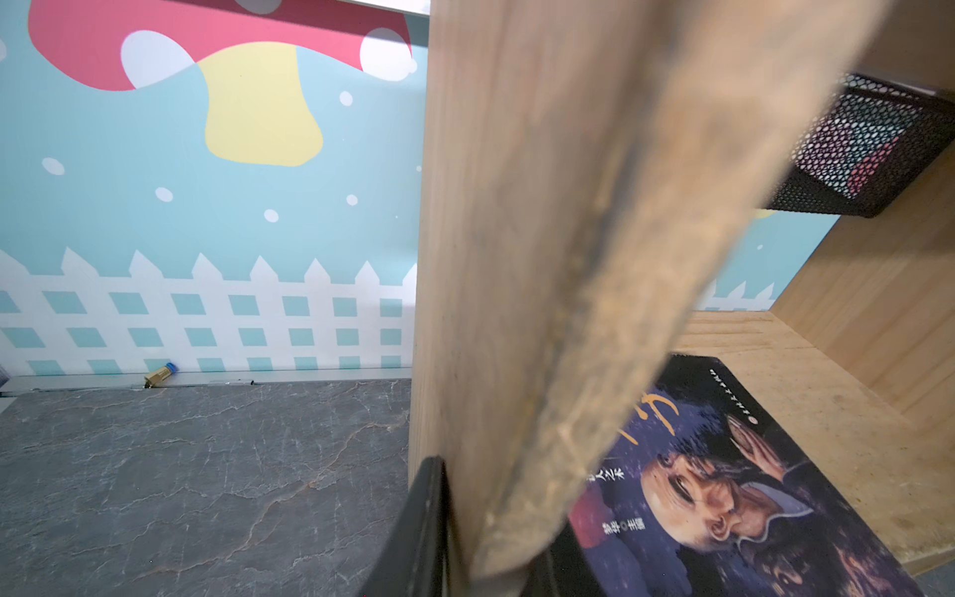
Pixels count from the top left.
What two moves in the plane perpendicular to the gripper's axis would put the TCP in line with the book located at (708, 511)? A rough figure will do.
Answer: Shift 11 centimetres to the right and 8 centimetres down.
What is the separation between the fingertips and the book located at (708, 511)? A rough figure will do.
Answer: Around 15 centimetres to the book located at (708, 511).
